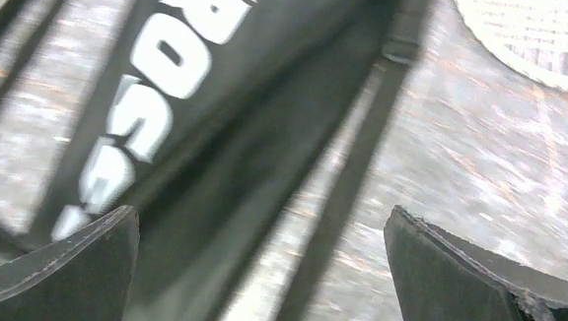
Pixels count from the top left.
the point at <418, 271> depth (from camera): 4.5 inches.
the point at <489, 176> depth (from camera): 10.7 inches.
the point at <41, 60> distance from viewpoint: 13.2 inches.
point-to-point distance the point at <185, 146>–the point at <386, 30>: 6.6 inches.
direct distance the point at <449, 139>–the point at <53, 190>: 10.6 inches.
